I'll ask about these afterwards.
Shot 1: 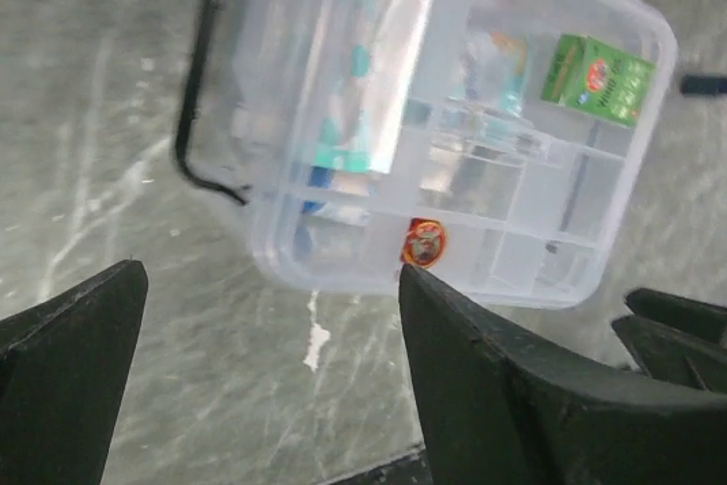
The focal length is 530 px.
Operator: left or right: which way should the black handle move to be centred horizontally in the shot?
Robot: right
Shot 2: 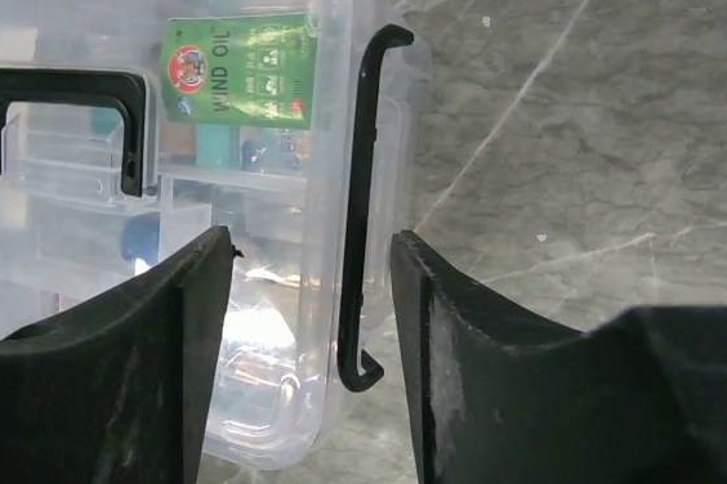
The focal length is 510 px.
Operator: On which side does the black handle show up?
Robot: left
